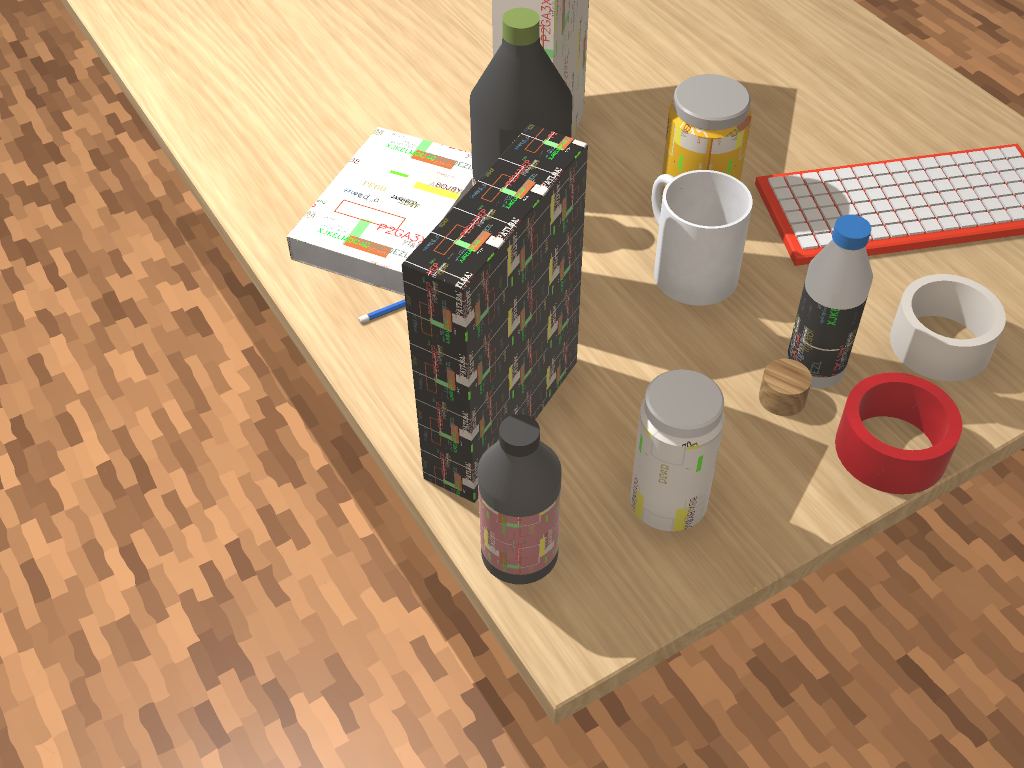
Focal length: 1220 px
Q: nearer the camera? pixel x=520, y=353 or the keyboard near x=901, y=201
A: Pixel x=520, y=353
Q: Find the distance between the mug near x=699, y=250 and the camera.
A: 114.7 centimetres
Q: Estimate the distance from the camera to pixel x=1015, y=685.
A: 169.7 centimetres
Q: More than 40 centimetres between the camera and the box near x=496, y=303?
A: Yes
Q: what's the real distance the cylinder near x=785, y=387 to the keyboard near x=901, y=201
A: 31.4 centimetres
Q: please estimate depth for the cylinder near x=785, y=387
A: 109.1 centimetres
Q: which one closer to camera, pixel x=64, y=250 or pixel x=882, y=451?
A: Pixel x=882, y=451
Q: From the box near x=496, y=303, how far is the mug near x=699, y=250?
A: 30.5 centimetres
